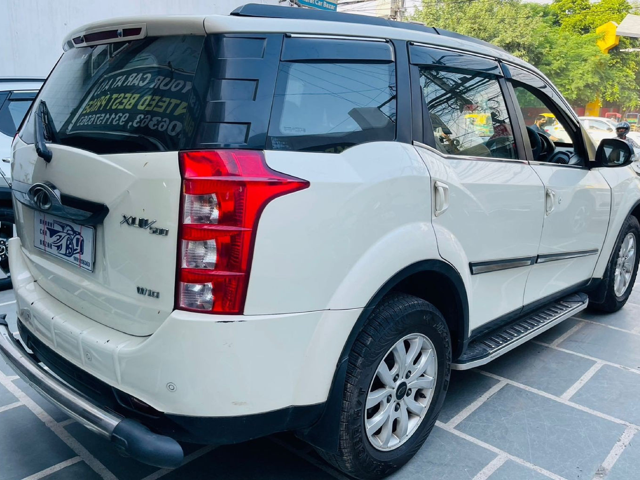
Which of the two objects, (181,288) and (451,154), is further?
(451,154)

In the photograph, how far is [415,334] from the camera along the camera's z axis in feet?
7.74

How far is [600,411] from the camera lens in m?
3.14

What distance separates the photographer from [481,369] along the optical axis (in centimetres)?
363

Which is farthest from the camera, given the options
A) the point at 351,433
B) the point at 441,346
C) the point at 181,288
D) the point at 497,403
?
the point at 497,403

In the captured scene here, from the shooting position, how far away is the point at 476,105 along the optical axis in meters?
2.92

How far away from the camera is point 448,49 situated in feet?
8.95

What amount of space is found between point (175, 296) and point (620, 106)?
43005mm

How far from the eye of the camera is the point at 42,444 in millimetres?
2604

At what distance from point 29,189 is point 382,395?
5.50ft

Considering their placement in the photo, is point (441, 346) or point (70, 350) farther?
point (441, 346)

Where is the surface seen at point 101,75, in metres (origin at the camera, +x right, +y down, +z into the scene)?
(-0.86, -0.65, 2.22)

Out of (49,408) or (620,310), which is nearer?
(49,408)

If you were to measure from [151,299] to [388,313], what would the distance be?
35.7 inches

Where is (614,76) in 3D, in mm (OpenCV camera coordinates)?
(18958, -10520, 36361)

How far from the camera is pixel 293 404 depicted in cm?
194

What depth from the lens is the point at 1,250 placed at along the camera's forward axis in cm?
475

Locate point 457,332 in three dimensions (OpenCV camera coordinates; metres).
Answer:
(0.66, 0.45, 2.71)

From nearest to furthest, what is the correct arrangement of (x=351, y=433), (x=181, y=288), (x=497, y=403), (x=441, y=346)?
(x=181, y=288)
(x=351, y=433)
(x=441, y=346)
(x=497, y=403)

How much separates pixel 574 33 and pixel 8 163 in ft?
140

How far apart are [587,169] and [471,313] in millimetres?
1611

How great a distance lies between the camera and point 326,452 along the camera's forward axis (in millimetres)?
2158

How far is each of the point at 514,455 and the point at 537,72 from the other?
2258 mm
